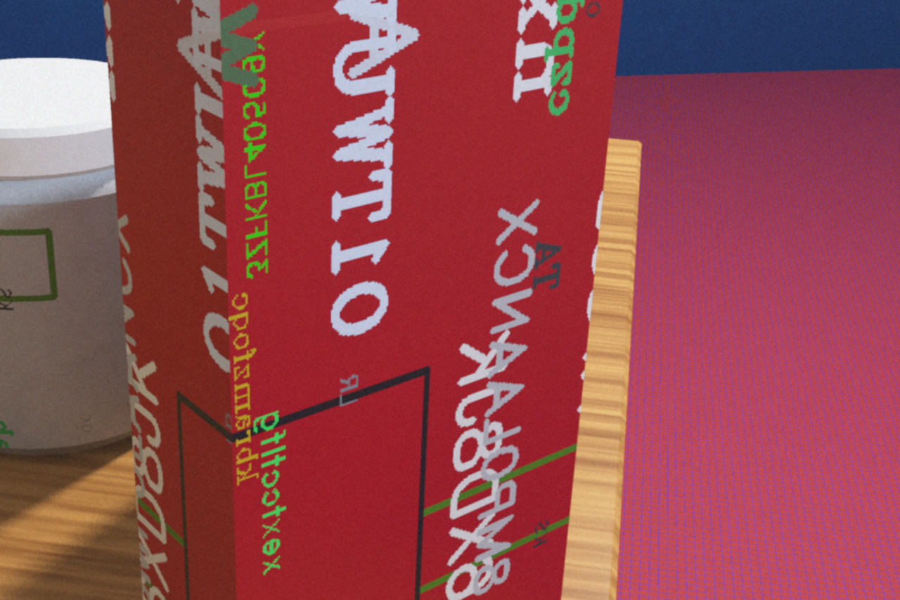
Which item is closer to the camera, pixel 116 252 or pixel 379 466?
pixel 379 466

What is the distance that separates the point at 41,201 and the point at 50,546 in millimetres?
95

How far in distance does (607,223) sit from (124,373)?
273 millimetres

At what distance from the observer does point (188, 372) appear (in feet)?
0.78

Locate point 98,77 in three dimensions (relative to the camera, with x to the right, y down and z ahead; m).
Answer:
(-0.109, -0.069, 0.400)

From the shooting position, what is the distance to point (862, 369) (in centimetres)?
239.0

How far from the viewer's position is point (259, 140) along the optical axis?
212 mm

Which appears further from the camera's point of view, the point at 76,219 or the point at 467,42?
the point at 76,219

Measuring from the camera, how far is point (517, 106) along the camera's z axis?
0.25m

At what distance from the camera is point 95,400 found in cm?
38.8

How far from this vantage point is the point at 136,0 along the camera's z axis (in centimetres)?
21.9

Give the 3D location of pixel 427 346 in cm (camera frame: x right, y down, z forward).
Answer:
(-0.4, 0.9, 25.5)

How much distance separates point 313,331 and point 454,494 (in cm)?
6.1

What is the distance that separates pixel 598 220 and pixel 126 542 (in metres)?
0.17

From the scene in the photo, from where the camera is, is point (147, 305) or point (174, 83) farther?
point (147, 305)

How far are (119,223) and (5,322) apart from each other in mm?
142

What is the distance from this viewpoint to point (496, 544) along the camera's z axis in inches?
11.53

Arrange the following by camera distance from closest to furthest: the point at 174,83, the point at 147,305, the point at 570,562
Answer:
the point at 174,83, the point at 147,305, the point at 570,562

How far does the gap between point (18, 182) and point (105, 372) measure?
6.3 cm

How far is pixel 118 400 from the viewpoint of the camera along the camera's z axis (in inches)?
15.46

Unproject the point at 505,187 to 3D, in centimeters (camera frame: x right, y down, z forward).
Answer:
(1.1, -2.2, 25.3)

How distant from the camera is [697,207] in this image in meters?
3.12

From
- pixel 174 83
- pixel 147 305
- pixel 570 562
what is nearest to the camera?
pixel 174 83
